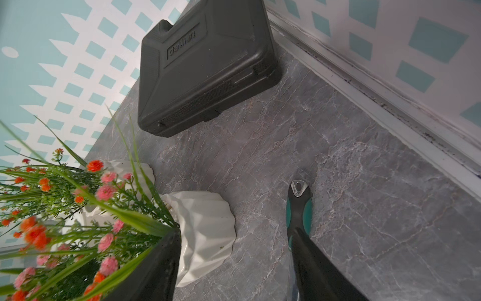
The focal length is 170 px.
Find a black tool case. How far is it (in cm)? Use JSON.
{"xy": [209, 61], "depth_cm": 20.8}
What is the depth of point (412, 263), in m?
0.129
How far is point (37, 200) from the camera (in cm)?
19.0
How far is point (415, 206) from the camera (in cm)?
13.5
